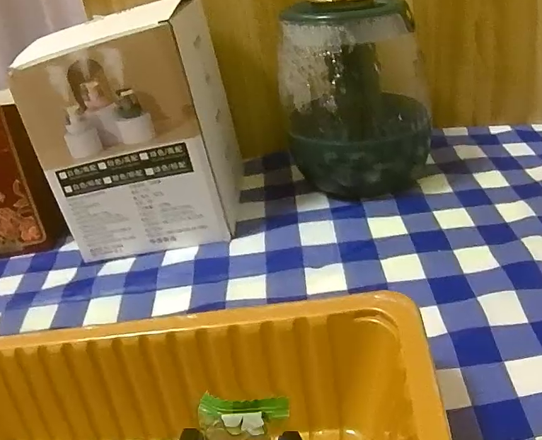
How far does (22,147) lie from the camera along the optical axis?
0.43 meters

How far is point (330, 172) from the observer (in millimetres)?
432

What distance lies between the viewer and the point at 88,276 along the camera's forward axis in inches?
16.54

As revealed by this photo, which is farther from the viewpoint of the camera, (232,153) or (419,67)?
(232,153)

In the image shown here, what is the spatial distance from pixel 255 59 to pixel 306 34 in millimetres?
122

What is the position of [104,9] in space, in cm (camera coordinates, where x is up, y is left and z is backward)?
(20.7, 15.3, -46.2)

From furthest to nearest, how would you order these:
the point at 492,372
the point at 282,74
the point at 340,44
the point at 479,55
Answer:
the point at 479,55 > the point at 282,74 > the point at 340,44 > the point at 492,372

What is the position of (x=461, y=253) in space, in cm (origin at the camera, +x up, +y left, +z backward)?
(-2.1, -13.8, -36.6)

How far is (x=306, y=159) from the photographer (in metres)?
0.44

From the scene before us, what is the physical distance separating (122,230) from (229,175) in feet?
0.34

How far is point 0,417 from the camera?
268mm

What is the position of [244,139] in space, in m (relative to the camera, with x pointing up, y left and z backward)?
(0.083, 0.026, -0.540)

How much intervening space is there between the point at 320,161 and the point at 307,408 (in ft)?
0.75

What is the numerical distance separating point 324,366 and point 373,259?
147 millimetres

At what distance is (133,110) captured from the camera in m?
0.37

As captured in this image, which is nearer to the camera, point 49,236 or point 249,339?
point 249,339

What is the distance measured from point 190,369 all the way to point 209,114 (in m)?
0.23

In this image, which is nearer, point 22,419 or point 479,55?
point 22,419

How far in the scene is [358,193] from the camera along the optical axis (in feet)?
1.45

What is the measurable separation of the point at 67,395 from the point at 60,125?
0.21 m

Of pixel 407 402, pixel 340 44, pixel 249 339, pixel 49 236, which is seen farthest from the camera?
pixel 49 236

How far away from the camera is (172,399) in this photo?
0.835ft

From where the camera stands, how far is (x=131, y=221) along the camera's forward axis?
420 millimetres
